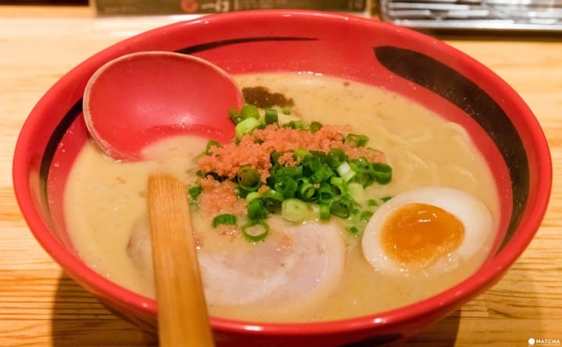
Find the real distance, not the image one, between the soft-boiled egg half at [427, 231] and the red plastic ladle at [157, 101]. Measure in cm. 14.4
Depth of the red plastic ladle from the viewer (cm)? 42.5
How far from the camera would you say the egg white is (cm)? 37.7
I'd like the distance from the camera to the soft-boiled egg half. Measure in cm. 35.9
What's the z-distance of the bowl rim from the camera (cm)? 29.0
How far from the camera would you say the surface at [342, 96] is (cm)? 45.7
